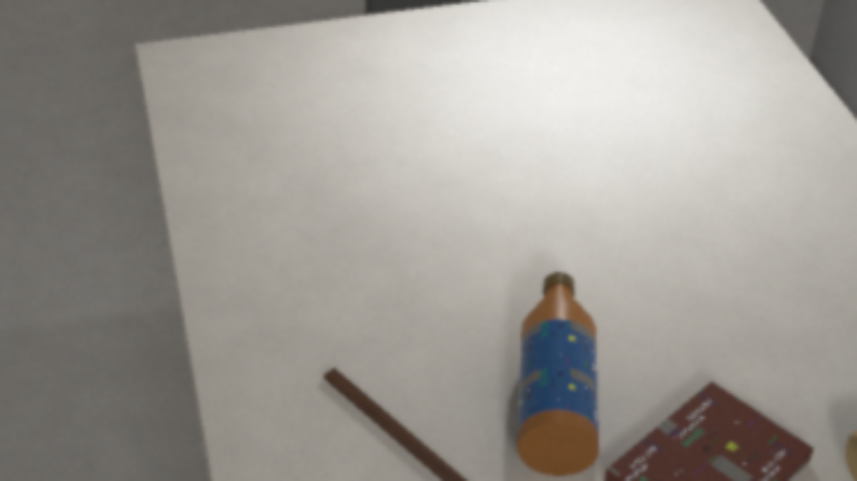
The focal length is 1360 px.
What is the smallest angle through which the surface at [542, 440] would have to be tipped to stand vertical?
roughly 0 deg

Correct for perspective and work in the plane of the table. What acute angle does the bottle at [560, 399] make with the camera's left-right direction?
roughly 86 deg

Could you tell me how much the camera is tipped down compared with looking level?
roughly 41 deg

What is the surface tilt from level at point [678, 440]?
roughly 0 deg

